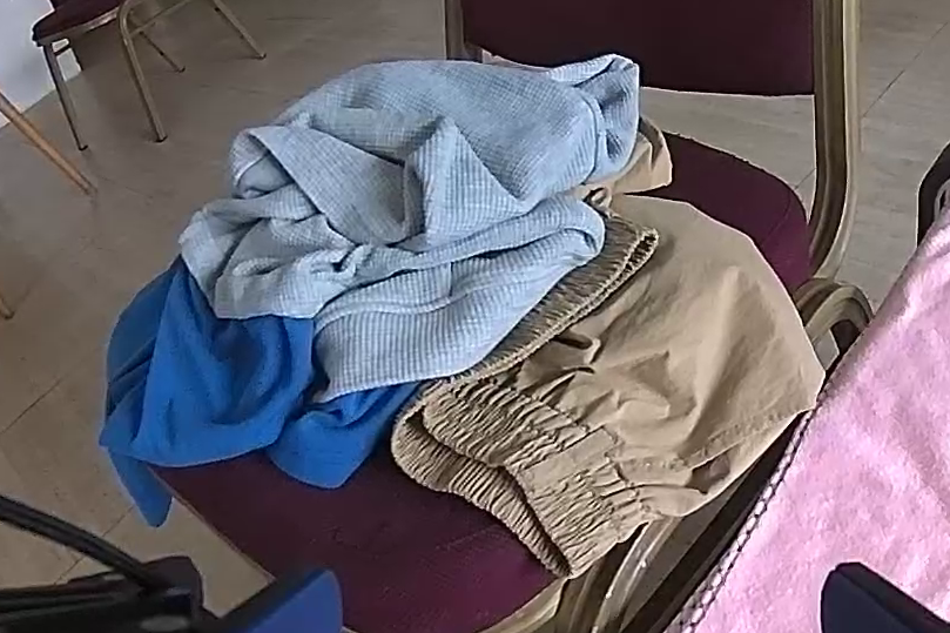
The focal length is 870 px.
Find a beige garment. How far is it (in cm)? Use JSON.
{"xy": [668, 359], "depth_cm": 39.7}
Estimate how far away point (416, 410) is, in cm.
37.6
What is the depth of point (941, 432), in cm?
41.1
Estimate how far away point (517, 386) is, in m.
0.404
